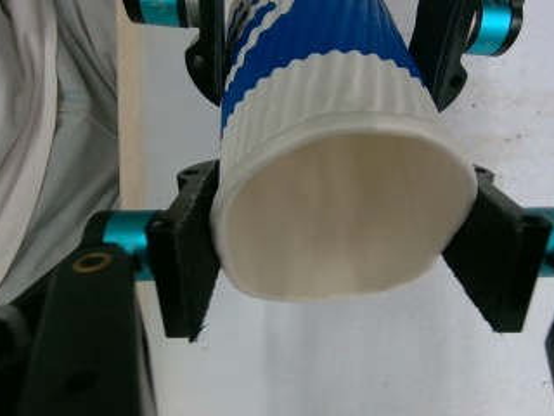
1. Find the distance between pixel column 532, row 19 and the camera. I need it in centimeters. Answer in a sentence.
The camera is separated from pixel column 532, row 19 by 20.7 centimeters.
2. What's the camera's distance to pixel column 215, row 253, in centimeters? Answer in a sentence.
Along the camera's viewing axis, pixel column 215, row 253 is 8.8 centimeters out.
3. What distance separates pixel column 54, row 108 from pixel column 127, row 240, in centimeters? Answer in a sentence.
The segment joining pixel column 54, row 108 and pixel column 127, row 240 has a length of 24.6 centimeters.
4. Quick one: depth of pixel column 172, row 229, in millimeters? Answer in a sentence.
Pixel column 172, row 229 sits 70 millimeters from the camera.
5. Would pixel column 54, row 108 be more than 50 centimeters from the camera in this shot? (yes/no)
No.
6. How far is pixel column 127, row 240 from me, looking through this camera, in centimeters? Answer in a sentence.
Pixel column 127, row 240 is at a depth of 7.6 centimeters.
